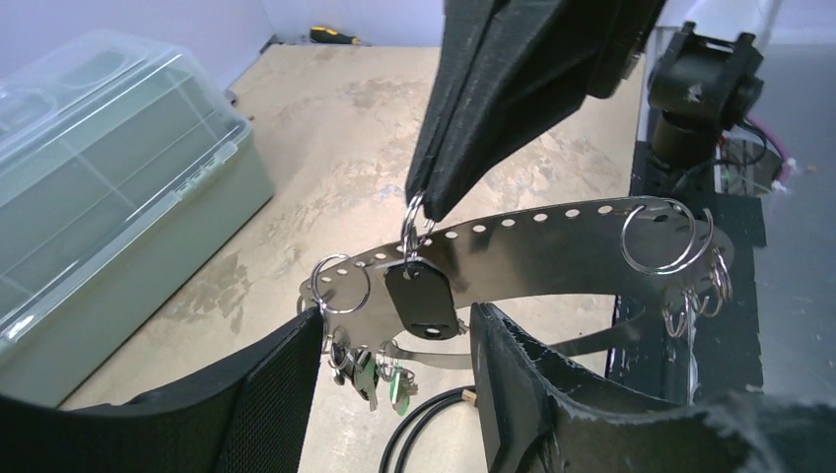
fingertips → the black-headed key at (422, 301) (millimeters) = 9
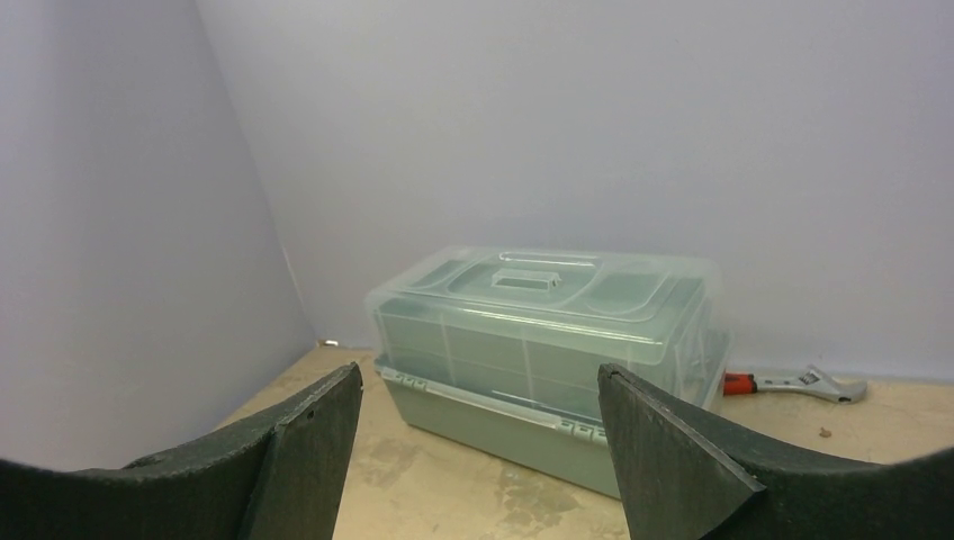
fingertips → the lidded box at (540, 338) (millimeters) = 343
